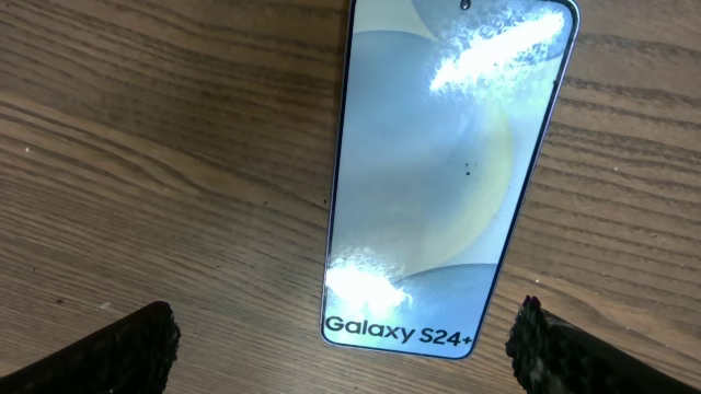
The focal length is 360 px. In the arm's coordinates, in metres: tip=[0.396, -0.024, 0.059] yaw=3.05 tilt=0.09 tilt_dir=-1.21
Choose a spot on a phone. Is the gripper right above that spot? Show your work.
Phone: pixel (456, 61)
Where the gripper would land: (355, 228)
Offset right in the picture ≈ 0.034 m
Offset up in the picture ≈ 0.066 m
Picture right, in the arm's axes = (cos(yaw), sin(yaw)) = (cos(3.05), sin(3.05)) = (-0.996, 0.091)
Picture up, in the arm's axes = (-sin(yaw), cos(yaw)) = (-0.091, -0.996)
Move = offset right × picture right + offset up × picture up = 0.034 × (-0.996, 0.091) + 0.066 × (-0.091, -0.996) = (-0.040, -0.063) m
Target = tip + move = (0.396, -0.024) + (-0.040, -0.063) = (0.356, -0.087) m
Distance to move = √((-0.040)² + (-0.063)²) = 0.075 m
Lined up (within 0.02 m)? 0.075 ≥ 0.02, so no
